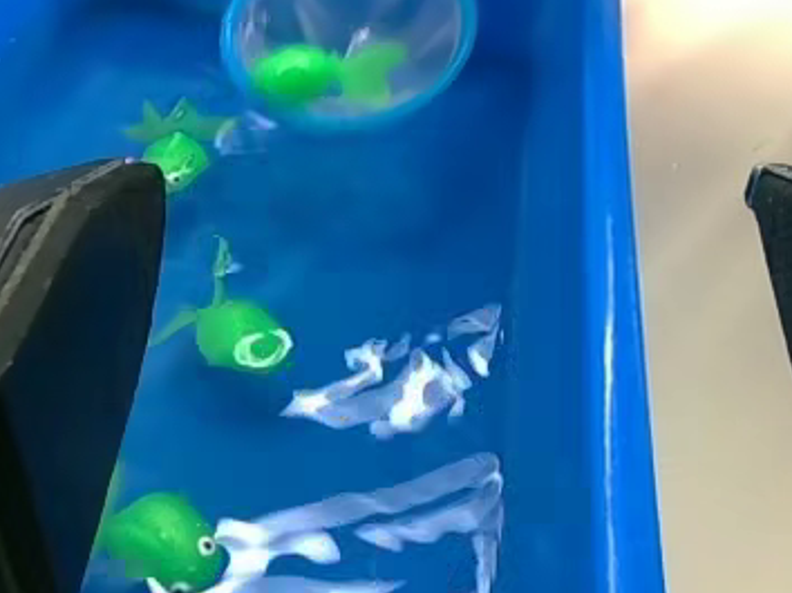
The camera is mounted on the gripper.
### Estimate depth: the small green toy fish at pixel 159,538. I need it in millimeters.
170 mm

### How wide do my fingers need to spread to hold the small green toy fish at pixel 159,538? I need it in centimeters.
1.7 cm

